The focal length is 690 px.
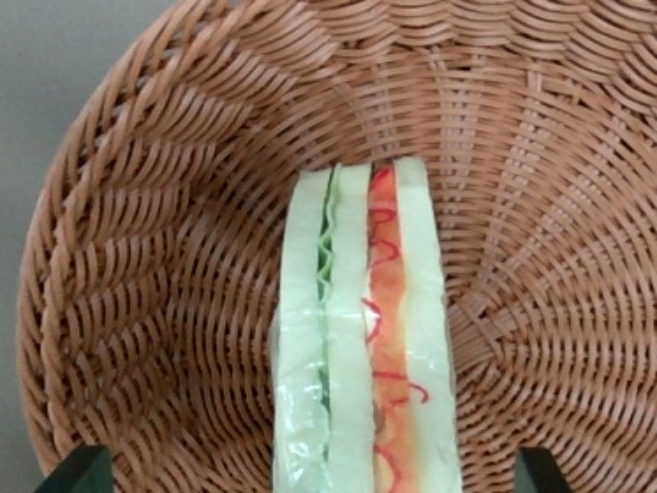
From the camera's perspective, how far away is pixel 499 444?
10.78 inches

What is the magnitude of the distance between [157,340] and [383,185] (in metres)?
0.11

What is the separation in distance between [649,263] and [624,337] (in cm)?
3.1

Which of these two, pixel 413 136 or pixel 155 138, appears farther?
pixel 413 136

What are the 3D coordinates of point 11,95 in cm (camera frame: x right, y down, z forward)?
(-12.2, -5.8, 27.0)

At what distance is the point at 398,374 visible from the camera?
191 mm

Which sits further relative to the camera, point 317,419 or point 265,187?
point 265,187

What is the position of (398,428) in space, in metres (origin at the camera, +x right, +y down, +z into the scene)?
(0.019, 0.049, 0.183)

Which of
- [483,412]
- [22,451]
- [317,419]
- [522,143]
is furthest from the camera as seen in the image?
[22,451]

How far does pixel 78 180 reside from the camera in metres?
0.22

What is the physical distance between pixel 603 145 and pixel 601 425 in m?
0.11

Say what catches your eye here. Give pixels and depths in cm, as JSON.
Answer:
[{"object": "sandwich", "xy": [370, 405], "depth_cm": 18.6}]

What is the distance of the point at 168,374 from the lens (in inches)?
11.09

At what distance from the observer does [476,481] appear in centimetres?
27.9

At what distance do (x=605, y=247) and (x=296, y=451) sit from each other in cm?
14.5

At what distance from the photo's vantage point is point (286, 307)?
209 mm

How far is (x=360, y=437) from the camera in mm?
181

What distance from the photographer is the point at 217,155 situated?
0.850 feet
